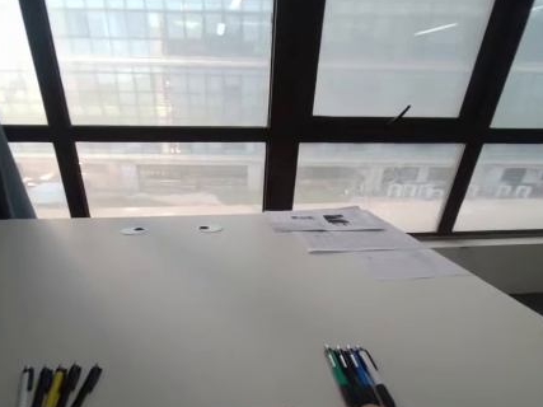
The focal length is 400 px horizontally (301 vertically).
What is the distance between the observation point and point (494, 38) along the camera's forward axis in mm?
1600

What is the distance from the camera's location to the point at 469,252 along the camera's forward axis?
1.896 meters

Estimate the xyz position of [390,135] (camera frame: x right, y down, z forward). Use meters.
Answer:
(0.466, -0.349, 1.691)

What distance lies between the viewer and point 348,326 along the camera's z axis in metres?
0.598

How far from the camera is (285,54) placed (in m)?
1.451

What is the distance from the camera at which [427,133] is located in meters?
1.733

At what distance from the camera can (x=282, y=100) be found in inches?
59.57

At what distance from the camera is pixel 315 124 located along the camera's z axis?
1.621 meters

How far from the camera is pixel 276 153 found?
154.3 cm

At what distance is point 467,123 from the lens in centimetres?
168.8

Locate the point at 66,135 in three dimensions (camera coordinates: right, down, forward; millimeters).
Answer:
(-734, -319, 1427)
